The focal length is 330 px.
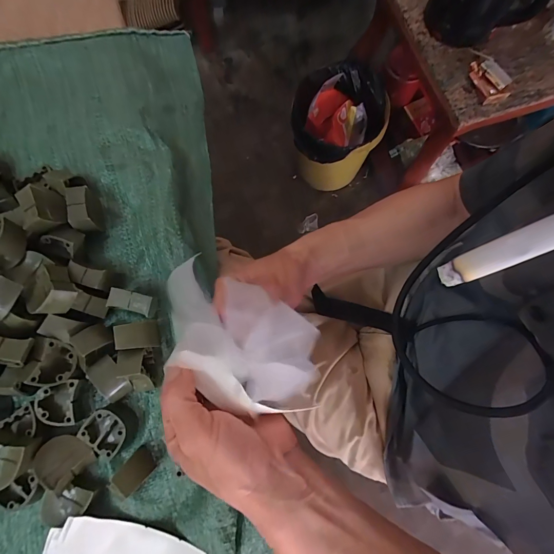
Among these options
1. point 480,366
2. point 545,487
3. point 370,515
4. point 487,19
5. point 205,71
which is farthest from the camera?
point 205,71

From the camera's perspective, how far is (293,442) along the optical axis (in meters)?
0.256

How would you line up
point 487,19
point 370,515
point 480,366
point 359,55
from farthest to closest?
1. point 359,55
2. point 487,19
3. point 480,366
4. point 370,515

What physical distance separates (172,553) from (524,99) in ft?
3.236

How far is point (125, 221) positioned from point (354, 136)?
0.788m

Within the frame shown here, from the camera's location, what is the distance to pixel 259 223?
1.179 m

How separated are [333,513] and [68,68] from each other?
1.847 ft

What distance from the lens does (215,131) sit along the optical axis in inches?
45.17

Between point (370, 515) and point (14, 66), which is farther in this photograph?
point (14, 66)

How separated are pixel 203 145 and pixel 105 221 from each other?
168 mm

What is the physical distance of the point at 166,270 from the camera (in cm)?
36.5

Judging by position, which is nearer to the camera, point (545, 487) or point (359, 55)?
point (545, 487)

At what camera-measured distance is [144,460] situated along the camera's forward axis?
31.8 centimetres

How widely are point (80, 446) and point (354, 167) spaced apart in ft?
3.405

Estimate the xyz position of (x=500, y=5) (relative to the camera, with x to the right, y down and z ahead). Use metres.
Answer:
(0.442, -0.537, 0.646)

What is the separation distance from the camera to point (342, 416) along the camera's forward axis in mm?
418

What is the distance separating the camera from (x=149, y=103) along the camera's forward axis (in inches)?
16.62

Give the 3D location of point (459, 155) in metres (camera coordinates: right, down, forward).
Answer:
(0.581, -0.388, 1.040)

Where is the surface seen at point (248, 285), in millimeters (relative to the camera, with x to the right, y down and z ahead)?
(-25, 8, 282)

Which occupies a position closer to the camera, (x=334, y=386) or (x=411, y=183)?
(x=334, y=386)

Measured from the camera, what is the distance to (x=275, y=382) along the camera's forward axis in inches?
9.60

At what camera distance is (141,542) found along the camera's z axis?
12.37 inches

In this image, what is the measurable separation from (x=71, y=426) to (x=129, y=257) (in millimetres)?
185
